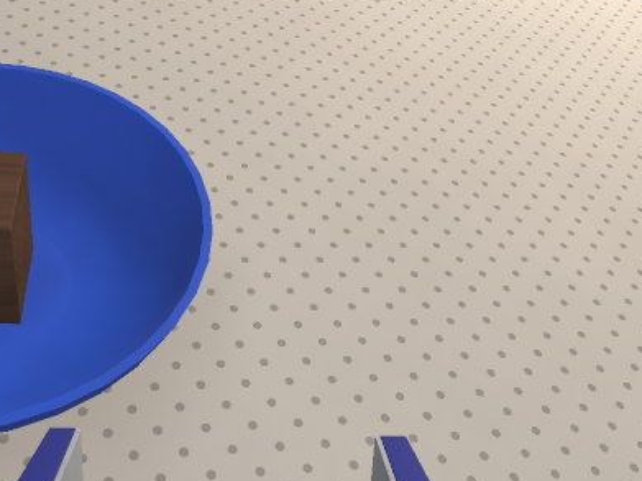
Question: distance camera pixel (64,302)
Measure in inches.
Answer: about 9.4 in

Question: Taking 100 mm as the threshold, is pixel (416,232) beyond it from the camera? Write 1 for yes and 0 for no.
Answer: 1

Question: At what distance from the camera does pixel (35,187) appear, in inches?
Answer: about 10.3 in

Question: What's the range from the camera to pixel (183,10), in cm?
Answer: about 38.9 cm

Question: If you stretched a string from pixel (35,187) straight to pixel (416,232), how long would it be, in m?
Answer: about 0.163 m

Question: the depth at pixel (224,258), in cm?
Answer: about 27.6 cm

